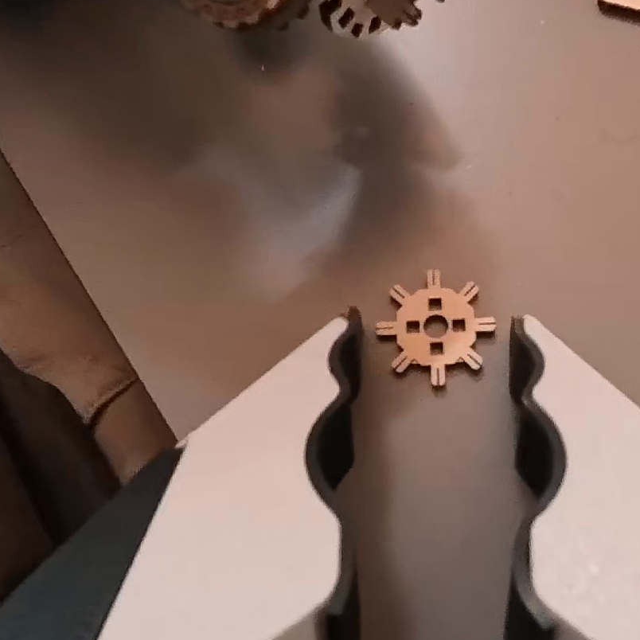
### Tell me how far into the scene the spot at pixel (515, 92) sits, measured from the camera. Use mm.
Around 171mm

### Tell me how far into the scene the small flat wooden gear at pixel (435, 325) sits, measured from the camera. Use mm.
Around 157mm

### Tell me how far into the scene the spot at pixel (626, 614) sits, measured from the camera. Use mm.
Around 62mm

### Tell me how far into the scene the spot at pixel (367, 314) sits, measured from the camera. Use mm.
Around 161mm

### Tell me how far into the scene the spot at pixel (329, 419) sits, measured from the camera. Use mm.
Around 101mm

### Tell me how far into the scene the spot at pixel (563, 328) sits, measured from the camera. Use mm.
Around 150mm

